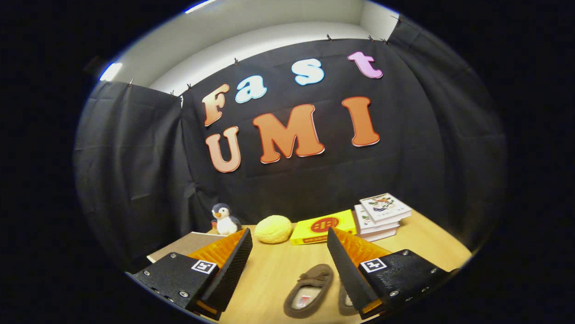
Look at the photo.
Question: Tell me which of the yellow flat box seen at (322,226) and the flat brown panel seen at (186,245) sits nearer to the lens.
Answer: The flat brown panel.

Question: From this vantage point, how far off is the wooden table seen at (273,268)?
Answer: 38.0 centimeters.

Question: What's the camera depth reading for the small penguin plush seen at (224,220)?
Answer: 65.4 centimeters.

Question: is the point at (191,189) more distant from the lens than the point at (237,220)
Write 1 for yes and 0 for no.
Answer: 1

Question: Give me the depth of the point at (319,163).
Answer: 78.0 centimeters.

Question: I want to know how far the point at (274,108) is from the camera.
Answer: 81.5 centimeters.

